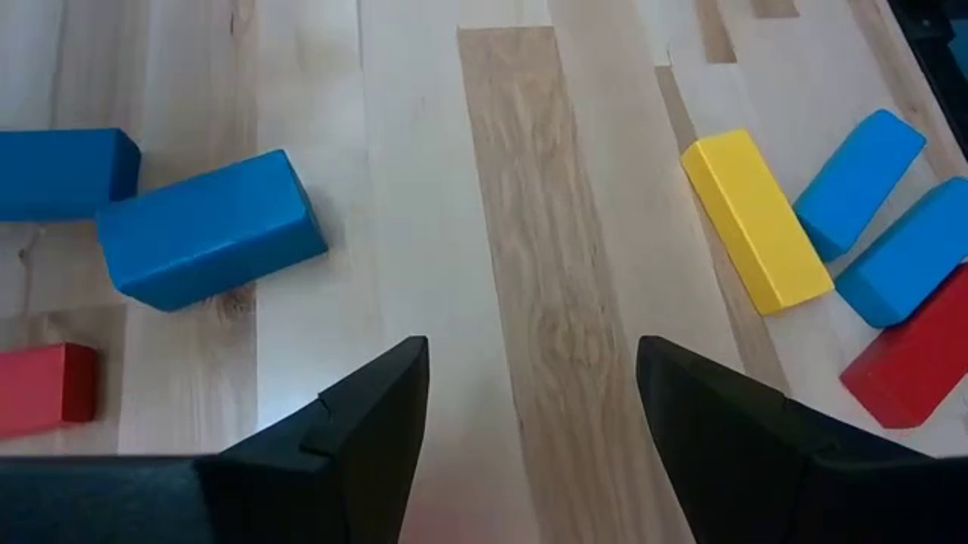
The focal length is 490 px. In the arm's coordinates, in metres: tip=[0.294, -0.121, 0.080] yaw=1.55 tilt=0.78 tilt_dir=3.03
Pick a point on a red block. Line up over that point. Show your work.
Red block: pixel (49, 375)
Where the gripper would land: (500, 412)
Error right in the image ≈ -0.140 m
Error up in the image ≈ 0.005 m
Image right, in the arm's axes = (cos(yaw), sin(yaw)) = (cos(1.55), sin(1.55)) = (0.021, 1.000)
Image up, in the arm's axes = (-sin(yaw), cos(yaw)) = (-1.000, 0.021)
Move = error right · image right + error up · image up = -0.140 · (0.021, 1.000) + 0.005 · (-1.000, 0.021) = (-0.008, -0.140) m
New position = tip + move = (0.294, -0.121) + (-0.008, -0.140) = (0.286, -0.261) m
Distance to move = √((-0.008)² + (-0.140)²) = 0.140 m
Lined up already (within 0.02 m)? 0.140 ≥ 0.02, so no
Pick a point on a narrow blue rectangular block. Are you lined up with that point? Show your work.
Narrow blue rectangular block: pixel (68, 168)
Where the gripper would land: (500, 412)
Error right in the image ≈ -0.154 m
Error up in the image ≈ 0.076 m
Image right, in the arm's axes = (cos(yaw), sin(yaw)) = (cos(1.55), sin(1.55)) = (0.021, 1.000)
Image up, in the arm's axes = (-sin(yaw), cos(yaw)) = (-1.000, 0.021)
Move = error right · image right + error up · image up = -0.154 · (0.021, 1.000) + 0.076 · (-1.000, 0.021) = (-0.079, -0.152) m
New position = tip + move = (0.294, -0.121) + (-0.079, -0.152) = (0.215, -0.273) m
Distance to move = √((-0.079)² + (-0.152)²) = 0.171 m
Lined up (within 0.02 m)? 0.171 ≥ 0.02, so no
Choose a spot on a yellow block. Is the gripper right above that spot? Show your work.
Yellow block: pixel (775, 257)
Where the gripper would land: (500, 412)
Error right in the image ≈ 0.103 m
Error up in the image ≈ 0.055 m
Image right, in the arm's axes = (cos(yaw), sin(yaw)) = (cos(1.55), sin(1.55)) = (0.021, 1.000)
Image up, in the arm's axes = (-sin(yaw), cos(yaw)) = (-1.000, 0.021)
Move = error right · image right + error up · image up = 0.103 · (0.021, 1.000) + 0.055 · (-1.000, 0.021) = (-0.053, 0.104) m
New position = tip + move = (0.294, -0.121) + (-0.053, 0.104) = (0.241, -0.017) m
Distance to move = √((-0.053)² + 0.104²) = 0.117 m
Lined up (within 0.02 m)? 0.117 ≥ 0.02, so no
